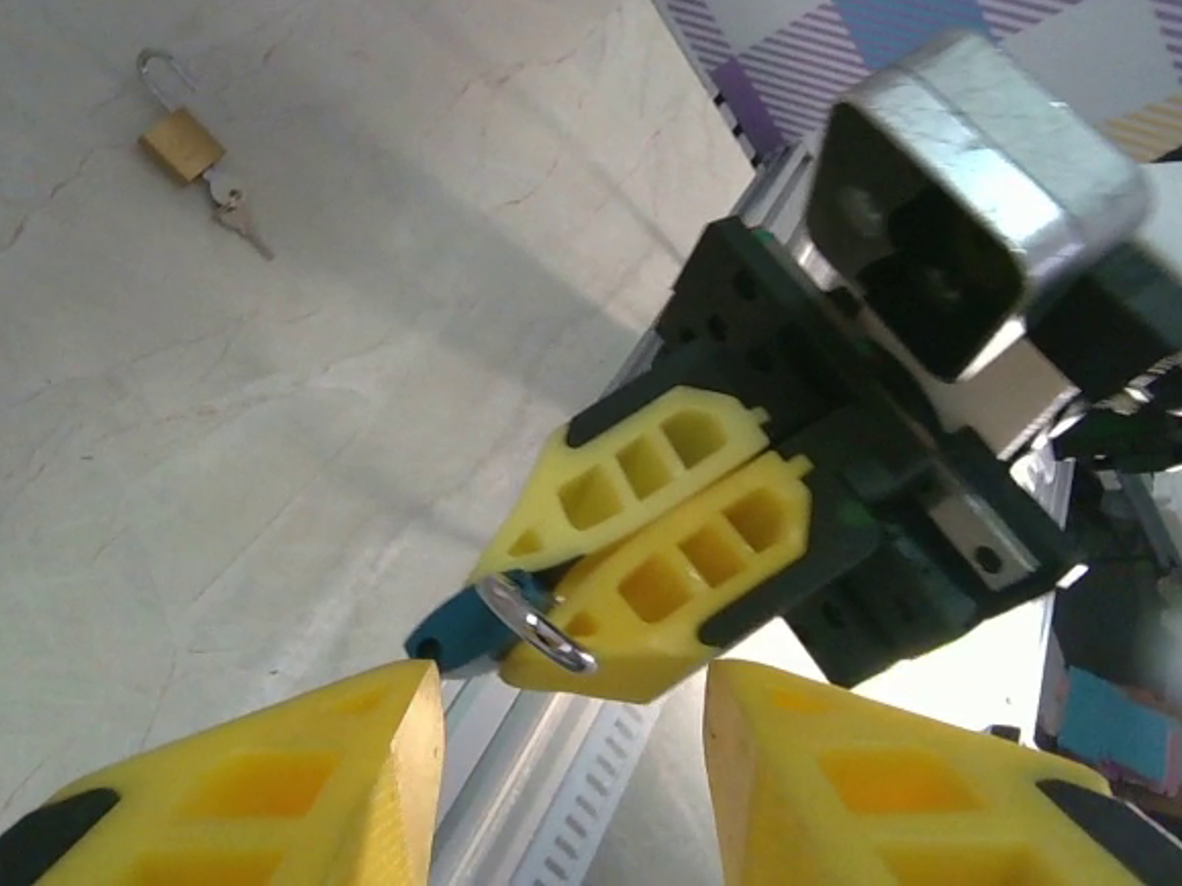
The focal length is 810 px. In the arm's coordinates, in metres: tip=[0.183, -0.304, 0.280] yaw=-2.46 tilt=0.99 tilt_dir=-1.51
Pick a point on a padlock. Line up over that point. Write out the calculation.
Padlock: pixel (180, 141)
Where the gripper would land: (79, 662)
Offset right in the picture ≈ 0.003 m
Offset up in the picture ≈ 0.202 m
Picture right, in the arm's axes = (cos(yaw), sin(yaw)) = (cos(-2.46), sin(-2.46)) = (-0.777, -0.630)
Picture up, in the arm's axes = (-sin(yaw), cos(yaw)) = (0.630, -0.777)
Move = offset right * picture right + offset up * picture up = 0.003 * (-0.777, -0.630) + 0.202 * (0.630, -0.777) = (0.125, -0.159) m
Target = tip + move = (0.183, -0.304) + (0.125, -0.159) = (0.308, -0.463) m
Length of the move = sqrt(0.125^2 + (-0.159)^2) = 0.202 m
Lined up before the move (within 0.02 m)? 0.202 >= 0.02, so no
